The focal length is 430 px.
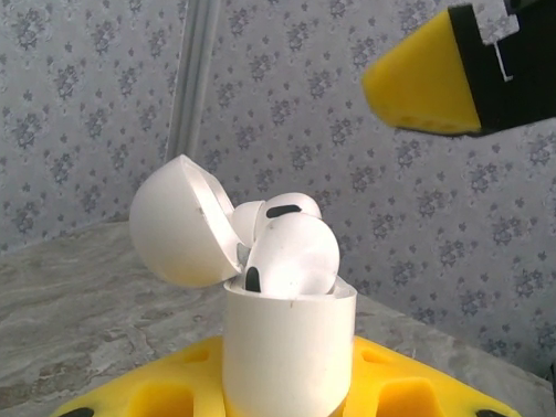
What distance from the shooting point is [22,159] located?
57.4cm

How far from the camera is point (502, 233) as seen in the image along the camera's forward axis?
60.3cm

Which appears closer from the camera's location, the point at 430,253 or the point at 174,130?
the point at 430,253

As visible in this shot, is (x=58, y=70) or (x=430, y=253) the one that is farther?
(x=430, y=253)

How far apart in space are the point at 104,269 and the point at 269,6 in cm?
47.2

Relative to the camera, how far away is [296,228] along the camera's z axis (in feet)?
0.253

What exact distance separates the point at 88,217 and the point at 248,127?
31.2cm

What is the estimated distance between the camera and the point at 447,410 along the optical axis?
6.8 cm

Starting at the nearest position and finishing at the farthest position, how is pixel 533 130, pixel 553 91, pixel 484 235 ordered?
pixel 553 91
pixel 533 130
pixel 484 235

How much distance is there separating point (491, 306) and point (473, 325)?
0.145 ft

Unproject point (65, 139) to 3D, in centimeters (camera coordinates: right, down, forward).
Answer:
(-31.2, -10.1, 62.6)

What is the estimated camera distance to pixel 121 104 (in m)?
0.699

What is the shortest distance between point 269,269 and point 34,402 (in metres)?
0.424

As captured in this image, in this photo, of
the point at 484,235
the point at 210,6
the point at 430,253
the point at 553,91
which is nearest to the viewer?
the point at 553,91

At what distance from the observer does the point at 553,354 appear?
24.26 inches

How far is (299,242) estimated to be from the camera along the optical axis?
0.076 metres

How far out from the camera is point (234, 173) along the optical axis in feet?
2.584

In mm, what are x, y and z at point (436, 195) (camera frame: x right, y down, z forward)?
(229, -19, 634)

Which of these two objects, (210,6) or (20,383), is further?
(210,6)

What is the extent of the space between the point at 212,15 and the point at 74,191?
0.374m

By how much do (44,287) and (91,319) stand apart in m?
0.085

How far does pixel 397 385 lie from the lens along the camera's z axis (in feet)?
0.250

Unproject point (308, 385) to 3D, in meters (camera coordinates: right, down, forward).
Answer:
(0.005, 0.027, 0.067)
